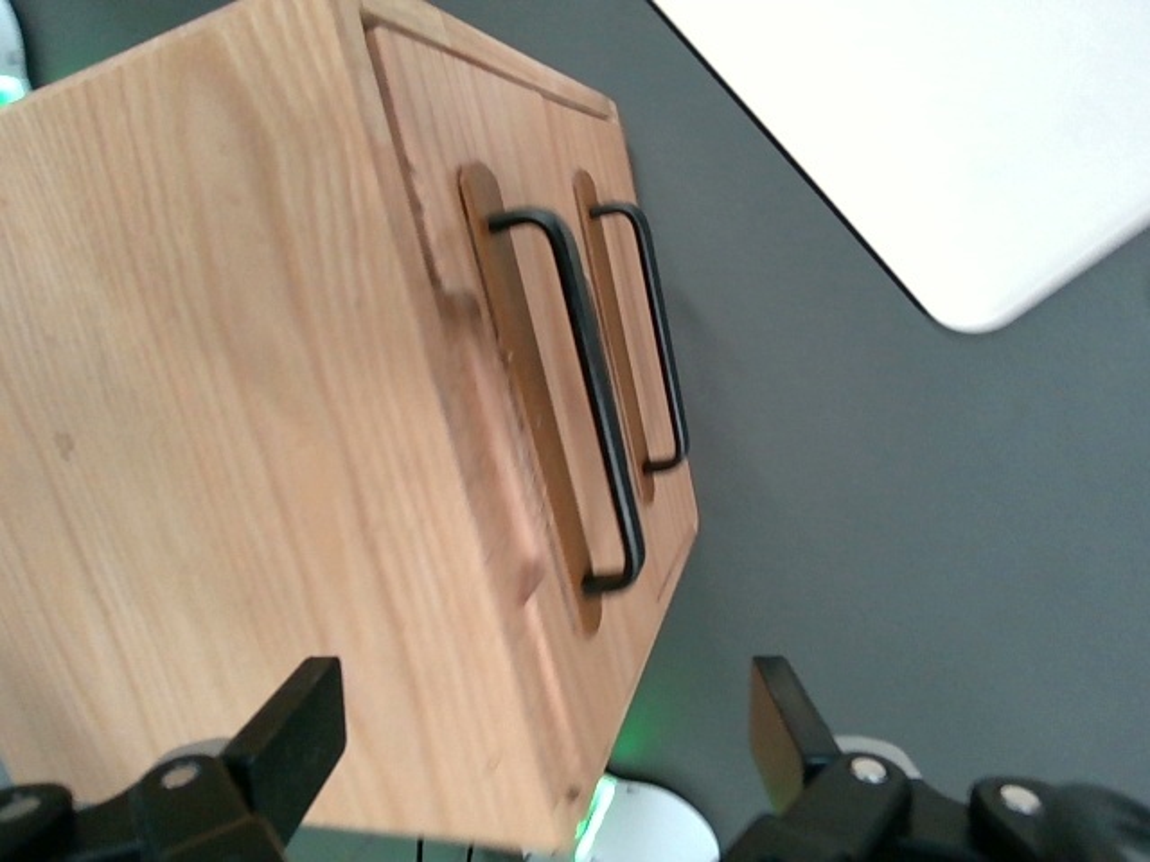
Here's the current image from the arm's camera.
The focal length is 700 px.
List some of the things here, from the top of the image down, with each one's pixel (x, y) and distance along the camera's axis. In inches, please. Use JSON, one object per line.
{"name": "silver laptop", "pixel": [989, 153], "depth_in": 17.4}
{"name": "wooden cabinet", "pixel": [322, 331], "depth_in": 9.7}

